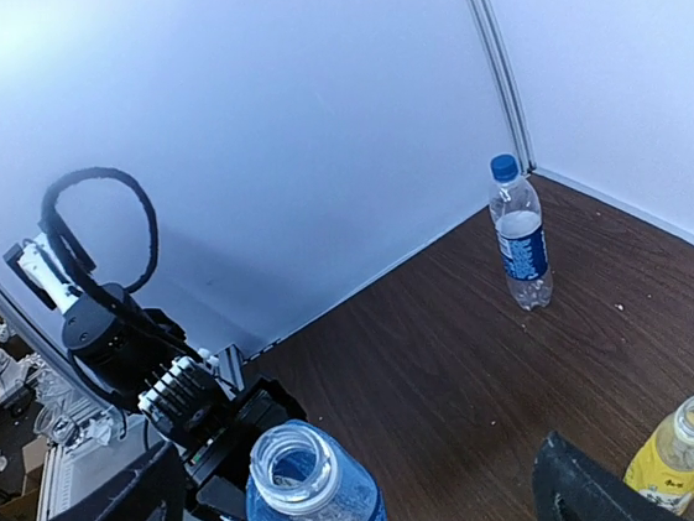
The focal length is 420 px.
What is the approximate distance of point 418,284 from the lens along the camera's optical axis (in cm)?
70.9

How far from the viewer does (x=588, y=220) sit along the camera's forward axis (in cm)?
63.3

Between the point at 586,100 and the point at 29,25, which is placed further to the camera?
the point at 586,100

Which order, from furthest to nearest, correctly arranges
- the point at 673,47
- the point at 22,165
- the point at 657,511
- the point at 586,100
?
1. the point at 586,100
2. the point at 22,165
3. the point at 673,47
4. the point at 657,511

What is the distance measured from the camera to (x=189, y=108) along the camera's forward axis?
57.8 centimetres

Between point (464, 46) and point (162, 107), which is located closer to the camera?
point (162, 107)

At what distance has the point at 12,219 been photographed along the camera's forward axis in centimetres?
52.6

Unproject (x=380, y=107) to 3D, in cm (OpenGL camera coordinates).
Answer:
(5.7, 26.5, -69.3)

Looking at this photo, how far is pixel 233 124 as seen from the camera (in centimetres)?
61.4

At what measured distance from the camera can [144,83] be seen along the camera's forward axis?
1.752 ft

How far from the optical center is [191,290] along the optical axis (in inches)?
27.66

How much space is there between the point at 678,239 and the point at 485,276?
0.33 metres

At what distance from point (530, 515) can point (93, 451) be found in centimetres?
80.3

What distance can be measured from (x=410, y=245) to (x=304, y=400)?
14.98 inches

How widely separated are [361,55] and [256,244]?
0.37 metres

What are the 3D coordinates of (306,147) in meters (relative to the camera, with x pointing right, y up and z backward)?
(-0.068, 0.186, -0.677)

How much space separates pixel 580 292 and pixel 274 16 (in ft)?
2.02

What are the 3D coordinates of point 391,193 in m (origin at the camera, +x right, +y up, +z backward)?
(0.083, 0.124, -0.773)

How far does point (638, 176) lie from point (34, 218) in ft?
3.23

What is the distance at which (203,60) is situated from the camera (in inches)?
21.79

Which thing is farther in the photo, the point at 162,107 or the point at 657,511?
the point at 162,107

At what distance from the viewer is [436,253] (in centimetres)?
74.9

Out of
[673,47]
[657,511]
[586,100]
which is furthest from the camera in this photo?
[586,100]
